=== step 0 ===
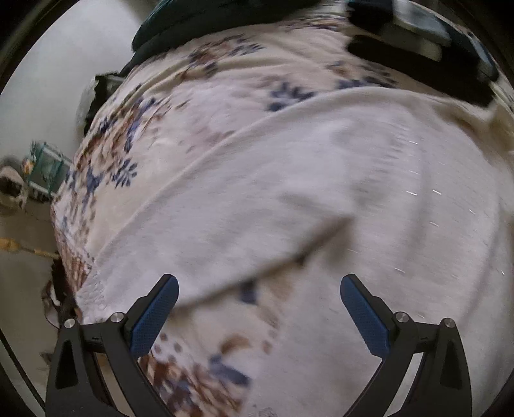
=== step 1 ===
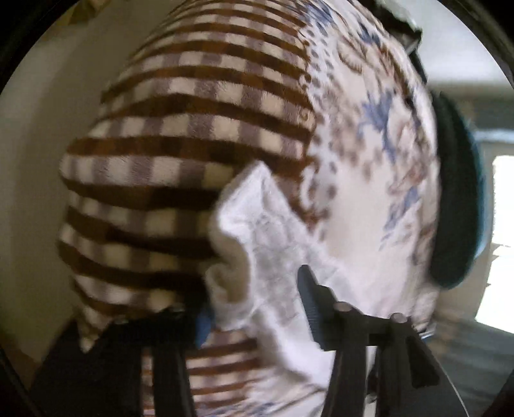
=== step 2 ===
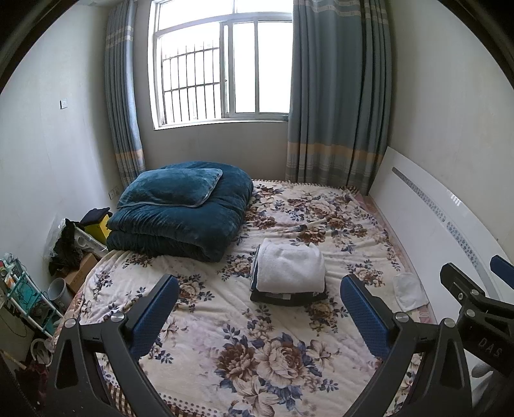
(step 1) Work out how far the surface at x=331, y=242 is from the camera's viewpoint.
~8 inches
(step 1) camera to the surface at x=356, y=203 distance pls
~8 inches
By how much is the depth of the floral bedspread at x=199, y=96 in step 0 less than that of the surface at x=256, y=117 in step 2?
52 inches
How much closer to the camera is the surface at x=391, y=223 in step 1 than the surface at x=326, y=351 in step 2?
10 inches
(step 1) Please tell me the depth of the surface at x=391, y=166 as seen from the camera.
~10 inches
